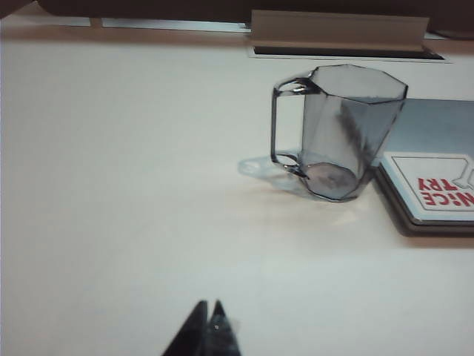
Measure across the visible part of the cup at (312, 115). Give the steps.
Actual size: about 10.0 cm
Edges: (272, 96), (381, 149)
Size in pixels = sqrt((381 - 272)^2 + (149 - 96)^2) = 121 px
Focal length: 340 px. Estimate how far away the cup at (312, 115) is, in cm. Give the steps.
Distance = focal length * actual size / size in pixels = 340 * 10.0 / 121 = 28.1 cm
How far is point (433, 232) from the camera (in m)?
0.280
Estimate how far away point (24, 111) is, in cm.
41.4
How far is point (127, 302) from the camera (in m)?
0.225
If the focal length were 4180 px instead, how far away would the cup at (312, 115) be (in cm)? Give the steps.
Distance = focal length * actual size / size in pixels = 4180 * 10.0 / 121 = 345.5 cm
